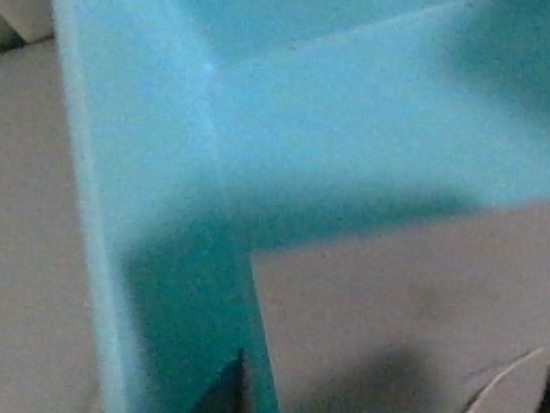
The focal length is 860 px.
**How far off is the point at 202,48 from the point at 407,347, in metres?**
0.149 metres

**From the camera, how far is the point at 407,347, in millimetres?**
139 millimetres

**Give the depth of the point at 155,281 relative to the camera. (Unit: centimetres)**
16.5 centimetres

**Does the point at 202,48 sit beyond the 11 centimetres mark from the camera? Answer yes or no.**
yes

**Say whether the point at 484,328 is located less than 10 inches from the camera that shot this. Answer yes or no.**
yes

